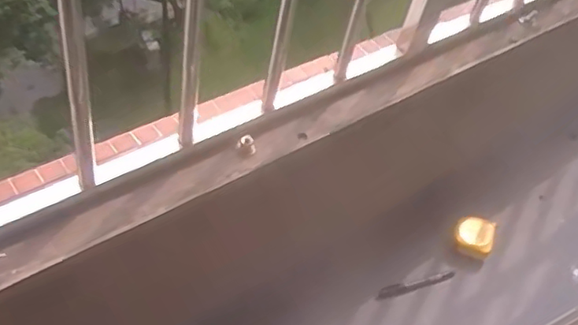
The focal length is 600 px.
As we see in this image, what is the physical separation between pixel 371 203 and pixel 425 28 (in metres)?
0.32

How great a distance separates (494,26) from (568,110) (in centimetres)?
45.0

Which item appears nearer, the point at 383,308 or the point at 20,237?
the point at 20,237

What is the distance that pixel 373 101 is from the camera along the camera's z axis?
781 mm

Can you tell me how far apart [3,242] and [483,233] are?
29.50 inches

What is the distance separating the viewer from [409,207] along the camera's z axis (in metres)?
1.02

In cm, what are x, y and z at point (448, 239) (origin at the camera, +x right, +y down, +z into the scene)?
(26.7, 12.9, 100.2)

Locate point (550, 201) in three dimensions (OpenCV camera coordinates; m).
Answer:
(0.490, 0.073, 1.124)

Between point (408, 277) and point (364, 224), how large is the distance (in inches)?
4.36

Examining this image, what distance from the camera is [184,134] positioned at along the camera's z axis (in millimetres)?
658

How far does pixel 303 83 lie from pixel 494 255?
0.49m

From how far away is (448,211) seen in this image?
1.02 m

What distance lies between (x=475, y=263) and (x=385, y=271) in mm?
158

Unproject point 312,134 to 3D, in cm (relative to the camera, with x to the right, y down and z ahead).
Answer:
(2.8, -3.4, 71.9)

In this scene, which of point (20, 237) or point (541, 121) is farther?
point (541, 121)

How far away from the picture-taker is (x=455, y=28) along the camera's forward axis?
88.4 cm

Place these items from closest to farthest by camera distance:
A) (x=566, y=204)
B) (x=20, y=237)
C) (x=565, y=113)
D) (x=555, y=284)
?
1. (x=20, y=237)
2. (x=555, y=284)
3. (x=566, y=204)
4. (x=565, y=113)

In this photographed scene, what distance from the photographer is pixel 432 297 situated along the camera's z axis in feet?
3.12

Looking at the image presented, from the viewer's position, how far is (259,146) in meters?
0.70

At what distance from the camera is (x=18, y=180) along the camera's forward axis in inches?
24.66

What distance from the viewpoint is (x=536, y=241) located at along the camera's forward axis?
3.422ft

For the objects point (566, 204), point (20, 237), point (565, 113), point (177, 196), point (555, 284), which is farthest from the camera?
point (565, 113)

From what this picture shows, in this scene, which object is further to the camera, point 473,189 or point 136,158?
point 473,189
